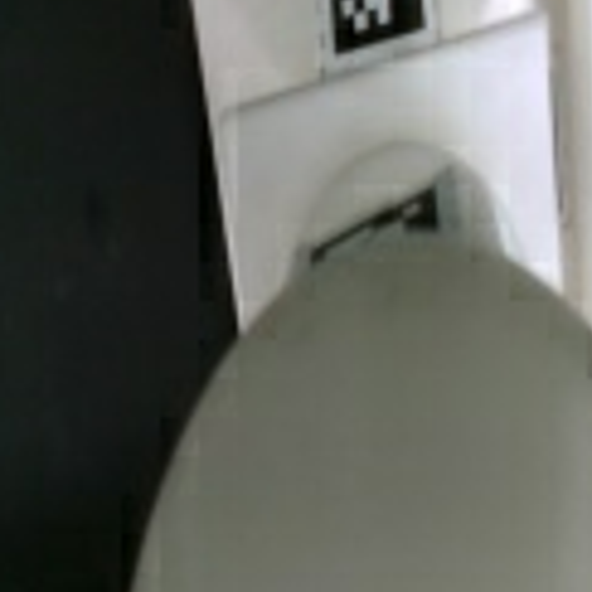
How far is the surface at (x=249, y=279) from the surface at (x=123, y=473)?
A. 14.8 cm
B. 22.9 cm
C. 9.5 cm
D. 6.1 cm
C
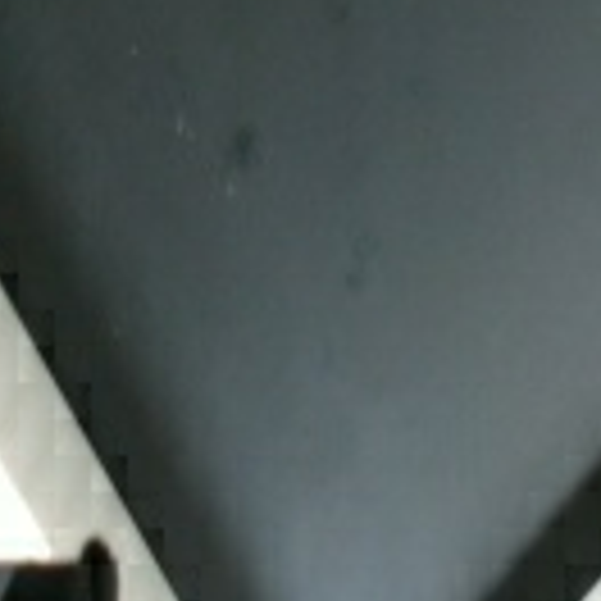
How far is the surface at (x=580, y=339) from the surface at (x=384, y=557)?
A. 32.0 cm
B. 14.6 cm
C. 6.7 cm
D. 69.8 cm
C
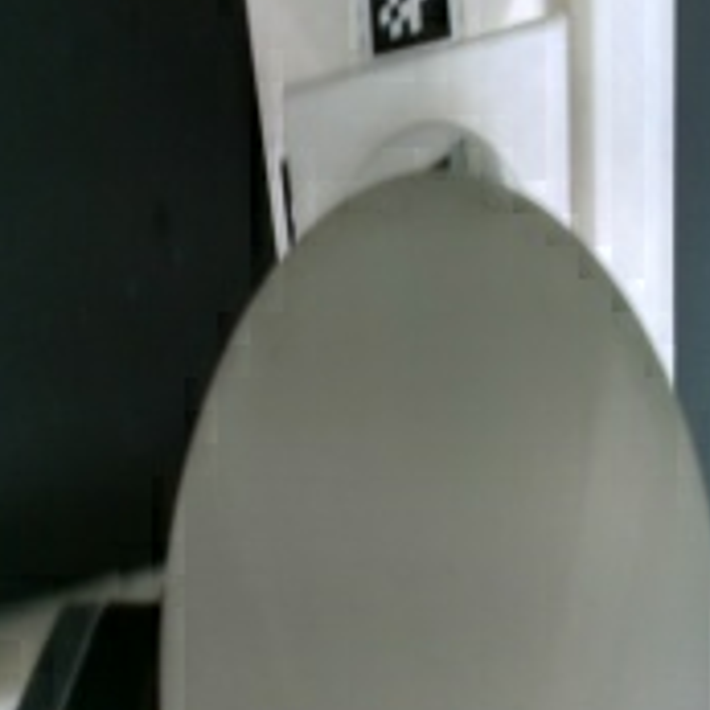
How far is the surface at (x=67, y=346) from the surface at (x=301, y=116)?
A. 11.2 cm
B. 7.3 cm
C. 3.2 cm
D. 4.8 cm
A
